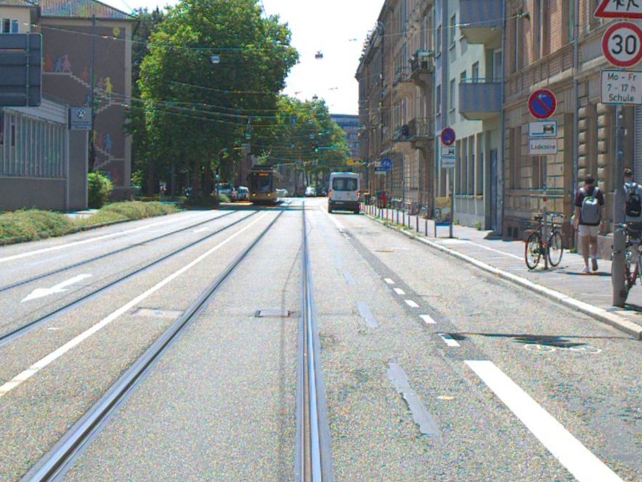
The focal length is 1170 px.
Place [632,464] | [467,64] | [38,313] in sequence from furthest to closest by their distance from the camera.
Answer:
[467,64] → [38,313] → [632,464]

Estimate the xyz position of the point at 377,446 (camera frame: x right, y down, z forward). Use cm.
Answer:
(34, 119, 714)

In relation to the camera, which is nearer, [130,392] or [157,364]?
[130,392]

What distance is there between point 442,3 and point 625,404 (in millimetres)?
47465

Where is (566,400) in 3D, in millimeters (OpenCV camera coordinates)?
(1908, 1182, 9116)

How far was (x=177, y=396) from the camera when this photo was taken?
8934mm

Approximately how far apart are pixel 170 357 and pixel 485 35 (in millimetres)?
32067

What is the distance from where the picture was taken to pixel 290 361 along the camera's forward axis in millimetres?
10801

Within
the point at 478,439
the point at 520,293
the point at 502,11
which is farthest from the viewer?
the point at 502,11

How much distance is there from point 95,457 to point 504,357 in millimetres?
5419

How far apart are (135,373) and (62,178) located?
185 ft

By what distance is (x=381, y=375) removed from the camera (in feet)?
32.2

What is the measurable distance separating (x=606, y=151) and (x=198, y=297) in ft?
41.4

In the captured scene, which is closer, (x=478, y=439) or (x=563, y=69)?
(x=478, y=439)

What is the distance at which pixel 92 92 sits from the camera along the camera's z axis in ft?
255

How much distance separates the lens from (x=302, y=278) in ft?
68.1

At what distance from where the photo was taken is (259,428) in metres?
7.80

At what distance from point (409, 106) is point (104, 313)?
60292 millimetres

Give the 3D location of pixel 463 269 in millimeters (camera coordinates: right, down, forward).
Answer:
(2912, 554, 23947)

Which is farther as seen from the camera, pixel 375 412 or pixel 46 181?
pixel 46 181

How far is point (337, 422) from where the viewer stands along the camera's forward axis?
793 cm

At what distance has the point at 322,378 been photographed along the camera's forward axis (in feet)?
31.9

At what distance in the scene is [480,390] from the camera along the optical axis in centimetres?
933
